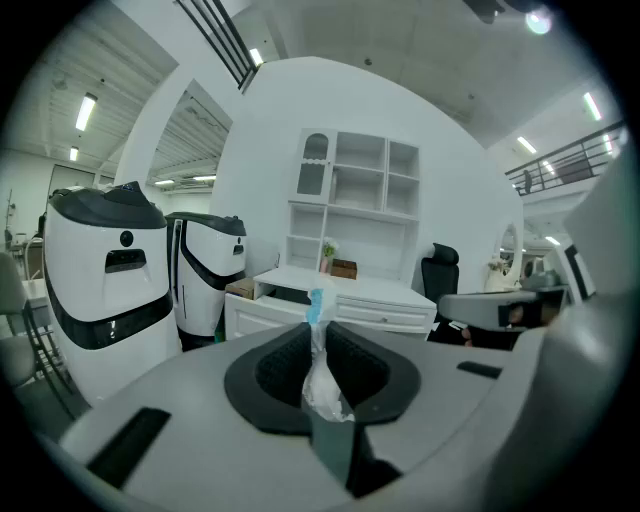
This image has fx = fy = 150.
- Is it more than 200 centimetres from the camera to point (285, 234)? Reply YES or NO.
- NO.
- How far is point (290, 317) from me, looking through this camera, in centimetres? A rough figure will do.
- Around 48 centimetres.
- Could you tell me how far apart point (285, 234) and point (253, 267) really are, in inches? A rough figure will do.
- Around 22 inches.
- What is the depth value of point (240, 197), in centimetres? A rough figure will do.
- Around 135 centimetres.
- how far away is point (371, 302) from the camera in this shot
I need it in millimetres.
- Around 690 millimetres.
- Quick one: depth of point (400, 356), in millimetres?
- Around 59 millimetres.
